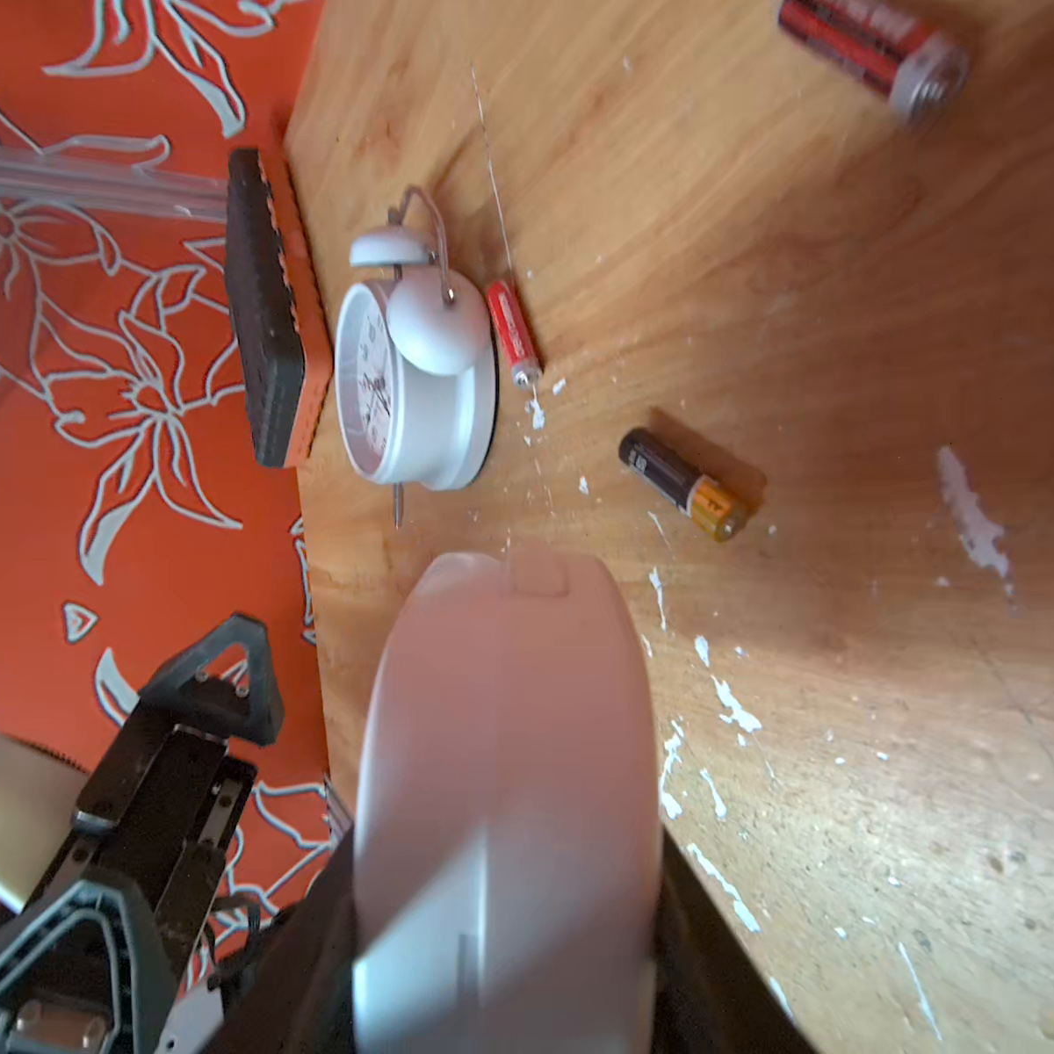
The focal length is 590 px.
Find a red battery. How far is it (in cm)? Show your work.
Position in the image: (516, 342)
Opposite edges: (494, 282), (531, 386)
Size in the image = √((531 - 494)² + (386 - 282)²) = 110 px
Real size ≈ 5.1 cm
Depth = focal length · real size / size in the image = 590 · 5.1 / 110 = 27.4 cm
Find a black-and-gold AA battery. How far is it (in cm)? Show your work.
Position in the image: (685, 485)
Opposite edges: (625, 435), (739, 529)
Size in the image = √((739 - 625)² + (529 - 435)²) = 148 px
Real size ≈ 5.0 cm
Depth = focal length · real size / size in the image = 590 · 5.0 / 148 = 19.9 cm
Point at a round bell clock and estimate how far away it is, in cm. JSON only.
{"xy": [415, 349], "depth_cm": 27.0}
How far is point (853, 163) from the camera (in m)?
0.146
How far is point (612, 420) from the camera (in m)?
0.231
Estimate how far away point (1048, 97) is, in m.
0.114
